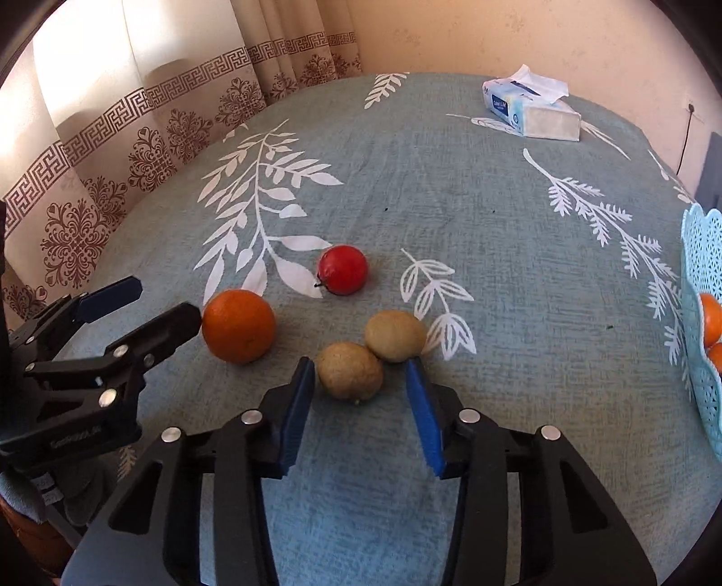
Now find how far the tissue box at (533, 111) is from the red fruit at (343, 269).
0.287 metres or so.

Now find how far the surface at (339, 465) is from the surface at (269, 484).
0.035 metres or so.

Now find how far the surface at (192, 188) is from the surface at (471, 432).
0.378 metres or so.

